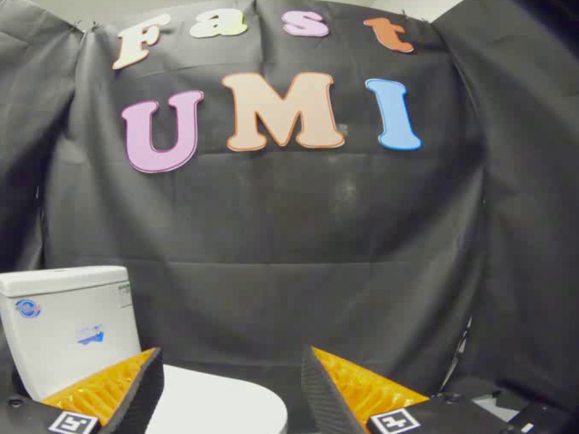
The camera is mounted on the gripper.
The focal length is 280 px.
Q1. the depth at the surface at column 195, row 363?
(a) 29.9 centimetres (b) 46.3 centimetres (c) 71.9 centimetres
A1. c

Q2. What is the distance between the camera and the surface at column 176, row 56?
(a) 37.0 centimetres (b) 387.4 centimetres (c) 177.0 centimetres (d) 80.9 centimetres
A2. d

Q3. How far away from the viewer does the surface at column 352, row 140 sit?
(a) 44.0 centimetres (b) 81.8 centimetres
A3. b

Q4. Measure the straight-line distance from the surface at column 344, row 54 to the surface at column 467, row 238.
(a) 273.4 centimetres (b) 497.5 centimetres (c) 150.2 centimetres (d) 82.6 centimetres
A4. d

